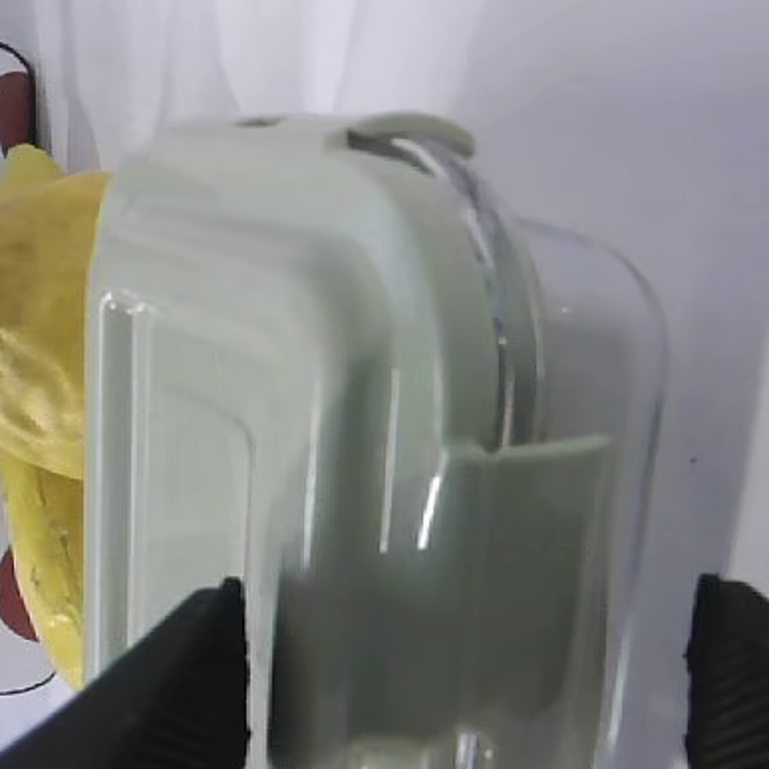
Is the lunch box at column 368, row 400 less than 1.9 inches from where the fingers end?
Yes.

